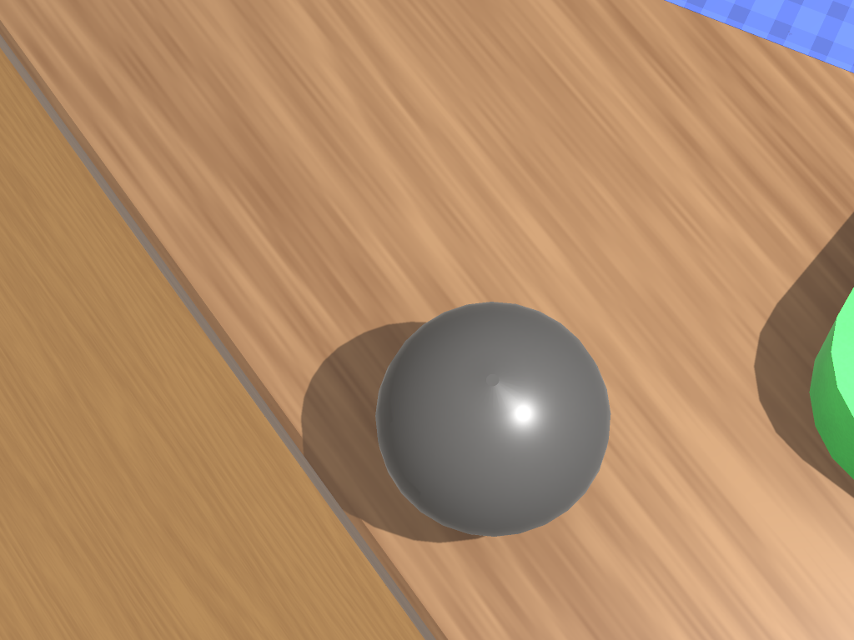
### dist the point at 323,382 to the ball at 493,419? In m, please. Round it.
0.07 metres.

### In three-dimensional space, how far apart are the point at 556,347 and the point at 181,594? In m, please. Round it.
0.75 metres.

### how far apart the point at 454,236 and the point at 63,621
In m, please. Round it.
0.71 metres.

